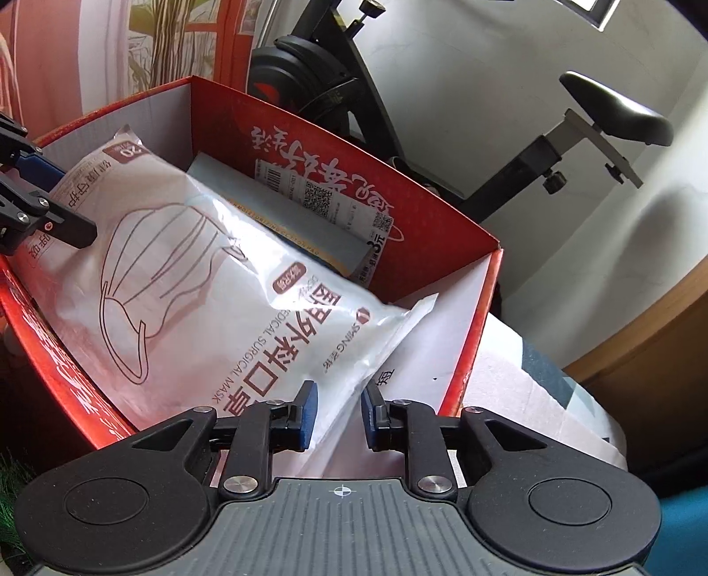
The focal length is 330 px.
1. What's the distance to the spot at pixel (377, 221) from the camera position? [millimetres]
238 mm.
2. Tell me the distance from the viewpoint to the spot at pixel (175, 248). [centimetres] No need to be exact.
16 cm.
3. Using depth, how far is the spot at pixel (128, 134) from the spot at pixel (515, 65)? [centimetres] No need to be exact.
89 cm.
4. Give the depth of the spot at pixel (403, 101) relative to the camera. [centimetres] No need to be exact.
83 cm.
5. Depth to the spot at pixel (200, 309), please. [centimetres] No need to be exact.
15 cm.
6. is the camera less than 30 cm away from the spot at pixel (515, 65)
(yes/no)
No.
